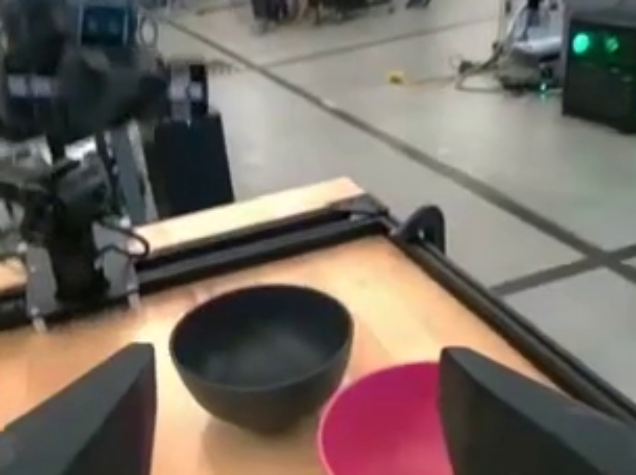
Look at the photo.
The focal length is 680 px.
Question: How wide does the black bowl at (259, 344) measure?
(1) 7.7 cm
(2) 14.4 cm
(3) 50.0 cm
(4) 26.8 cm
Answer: 2

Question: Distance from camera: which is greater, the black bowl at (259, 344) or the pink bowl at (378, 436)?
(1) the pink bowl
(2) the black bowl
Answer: 2

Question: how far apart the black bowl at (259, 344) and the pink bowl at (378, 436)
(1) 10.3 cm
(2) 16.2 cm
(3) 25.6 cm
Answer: 2

